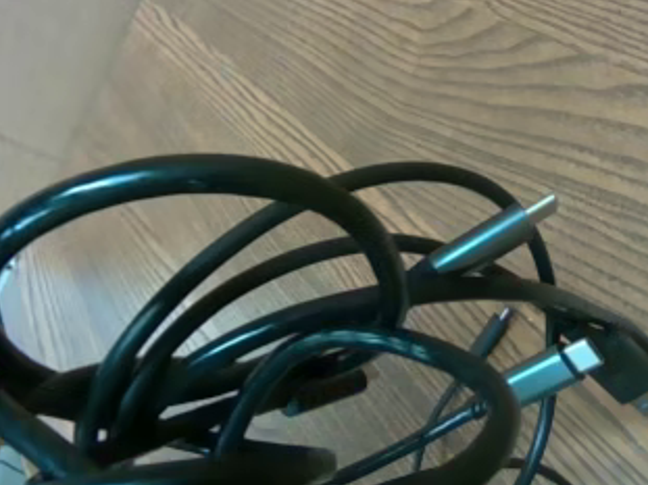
**Can you tell me whether the surface at (394, 55) or the surface at (144, 296) is closer to the camera?**
The surface at (394, 55).

**Looking at this photo, what's the depth of the surface at (617, 456)?**
0.265 meters.

**Depth reading at the surface at (638, 436)?**
0.261 meters.

**what is distance between the surface at (290, 34) and the surface at (638, 467)**
0.424 meters.

